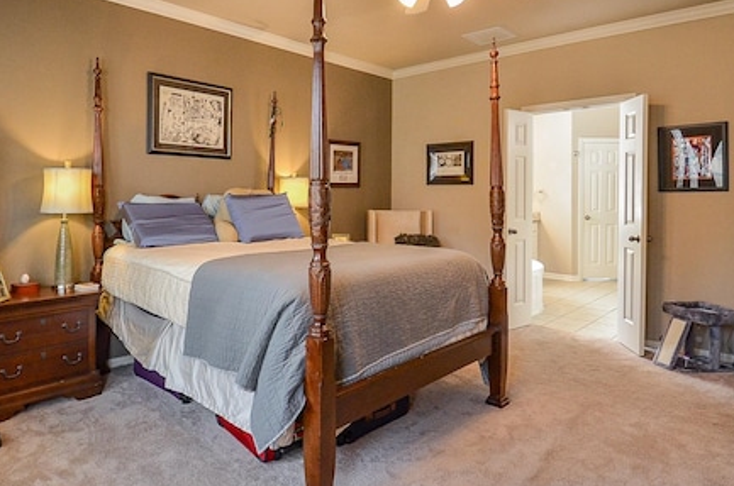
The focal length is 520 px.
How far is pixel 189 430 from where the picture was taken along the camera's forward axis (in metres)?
2.75

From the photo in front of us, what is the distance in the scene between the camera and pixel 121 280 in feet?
10.7

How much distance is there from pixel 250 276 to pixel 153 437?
3.57 ft

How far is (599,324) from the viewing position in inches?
211

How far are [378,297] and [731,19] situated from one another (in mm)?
3698

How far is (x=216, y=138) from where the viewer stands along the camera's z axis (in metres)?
4.31

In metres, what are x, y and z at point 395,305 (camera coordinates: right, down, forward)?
(0.13, 0.30, 2.52)

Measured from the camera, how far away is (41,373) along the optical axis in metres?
2.96

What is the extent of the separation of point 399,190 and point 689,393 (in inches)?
139

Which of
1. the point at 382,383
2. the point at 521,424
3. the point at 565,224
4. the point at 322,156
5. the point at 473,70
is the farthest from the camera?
the point at 565,224

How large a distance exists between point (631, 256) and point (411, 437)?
271 cm

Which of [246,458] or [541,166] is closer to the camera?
[246,458]

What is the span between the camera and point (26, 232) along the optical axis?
10.8 feet

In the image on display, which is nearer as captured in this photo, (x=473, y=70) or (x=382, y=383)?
(x=382, y=383)

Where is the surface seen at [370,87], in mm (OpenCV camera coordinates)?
(31, -1768, 5829)

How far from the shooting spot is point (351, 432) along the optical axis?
2712 millimetres

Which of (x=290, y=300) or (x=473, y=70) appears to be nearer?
(x=290, y=300)

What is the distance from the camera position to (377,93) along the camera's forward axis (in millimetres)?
5925

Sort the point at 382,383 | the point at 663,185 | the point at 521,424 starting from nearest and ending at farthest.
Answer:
the point at 382,383 → the point at 521,424 → the point at 663,185

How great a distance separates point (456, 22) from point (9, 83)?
11.1 ft

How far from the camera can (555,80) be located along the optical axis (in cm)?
493

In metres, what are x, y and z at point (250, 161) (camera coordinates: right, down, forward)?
(-1.06, -0.73, 4.60)

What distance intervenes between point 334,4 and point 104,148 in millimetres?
2030
